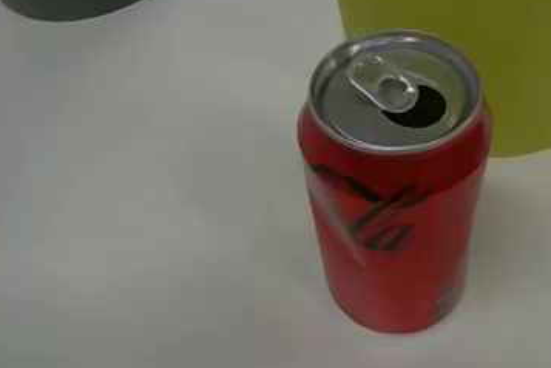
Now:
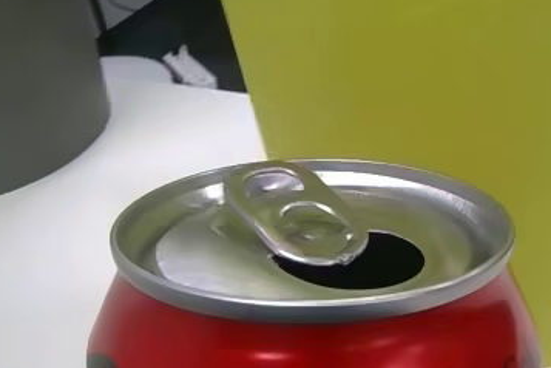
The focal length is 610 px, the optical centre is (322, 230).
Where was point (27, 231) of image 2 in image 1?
[138, 44]
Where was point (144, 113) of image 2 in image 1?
out of view
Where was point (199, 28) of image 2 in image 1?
out of view
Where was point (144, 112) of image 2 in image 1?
out of view
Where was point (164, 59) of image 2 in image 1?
out of view
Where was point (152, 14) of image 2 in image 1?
out of view
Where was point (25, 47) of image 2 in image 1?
out of view
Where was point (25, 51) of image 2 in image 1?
out of view
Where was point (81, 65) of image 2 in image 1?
out of view
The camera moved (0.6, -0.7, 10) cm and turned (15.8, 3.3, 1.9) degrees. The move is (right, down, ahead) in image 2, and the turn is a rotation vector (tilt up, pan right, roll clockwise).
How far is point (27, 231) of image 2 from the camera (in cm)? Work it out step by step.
Same point in image 1: (138, 44)
Lens distortion: small
Corrected for the turn = (138, 44) rotated by (-15.8, -3.3, -1.9) degrees = (104, 222)
Disparity in x = 104 − 27 = 77 px
Pixels from centre = 104 − 322 = -218 px
Depth = (focal length × move right − pixels from centre × move ahead) ÷ disparity = (610 × 0.6 − (-218) × 10) ÷ 77 = (366 − (-2180)) ÷ 77 = 2546 ÷ 77 = 33.1 cm
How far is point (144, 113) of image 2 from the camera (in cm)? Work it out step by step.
Same point in image 1: out of view, so can't triangulate
Depth ≈ 41.1 cm
